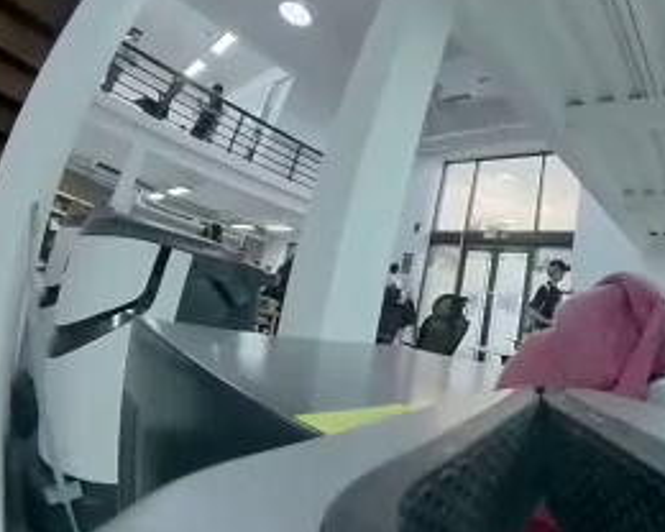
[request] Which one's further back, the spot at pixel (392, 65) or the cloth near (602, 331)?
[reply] The spot at pixel (392, 65).
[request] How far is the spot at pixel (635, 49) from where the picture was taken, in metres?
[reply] Roughly 1.48 meters.
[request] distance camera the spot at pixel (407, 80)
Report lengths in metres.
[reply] Roughly 1.32 meters.
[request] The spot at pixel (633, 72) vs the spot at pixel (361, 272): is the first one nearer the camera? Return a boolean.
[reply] False
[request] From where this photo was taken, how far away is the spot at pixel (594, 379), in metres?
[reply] Roughly 0.12 meters.
